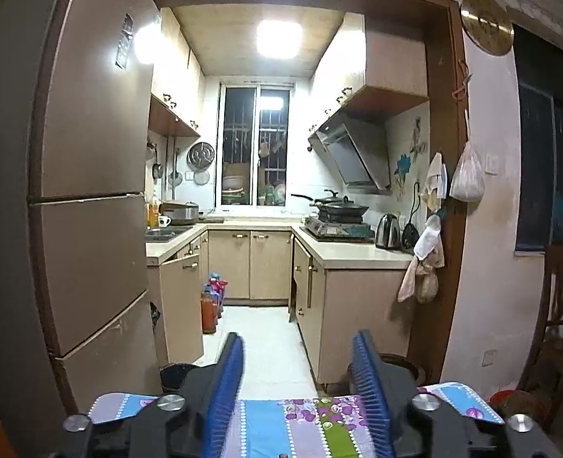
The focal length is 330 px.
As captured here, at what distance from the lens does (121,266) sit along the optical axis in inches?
36.07

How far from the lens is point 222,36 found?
89.37 inches

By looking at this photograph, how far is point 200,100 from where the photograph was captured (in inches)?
122.33

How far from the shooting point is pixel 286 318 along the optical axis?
2.814m

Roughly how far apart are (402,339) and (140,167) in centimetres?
153.9

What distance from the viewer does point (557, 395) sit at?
110.4 centimetres

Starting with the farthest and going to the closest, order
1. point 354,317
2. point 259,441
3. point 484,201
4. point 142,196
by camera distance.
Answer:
point 354,317
point 484,201
point 142,196
point 259,441

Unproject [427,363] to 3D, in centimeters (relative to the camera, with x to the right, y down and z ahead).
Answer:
(75.5, 68.7, 149.1)

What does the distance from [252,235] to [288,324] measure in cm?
86.2

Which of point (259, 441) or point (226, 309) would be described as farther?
point (226, 309)

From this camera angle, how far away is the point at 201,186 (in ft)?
10.901

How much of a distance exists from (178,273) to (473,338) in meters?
1.567

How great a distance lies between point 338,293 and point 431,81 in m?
1.199

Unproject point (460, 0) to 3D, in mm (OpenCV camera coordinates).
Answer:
(867, -1165, 1176)

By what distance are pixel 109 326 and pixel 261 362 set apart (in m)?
1.418

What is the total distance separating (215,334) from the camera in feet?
8.031

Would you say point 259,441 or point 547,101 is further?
point 547,101

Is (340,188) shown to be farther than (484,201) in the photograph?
Yes

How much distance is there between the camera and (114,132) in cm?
82.8

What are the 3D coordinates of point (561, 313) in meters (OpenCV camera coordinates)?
(1.616, 0.456, 1.355)

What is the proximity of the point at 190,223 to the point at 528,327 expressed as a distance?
271.5 centimetres

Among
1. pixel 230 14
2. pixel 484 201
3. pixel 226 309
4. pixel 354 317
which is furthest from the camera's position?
pixel 226 309

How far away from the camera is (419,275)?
1.428m
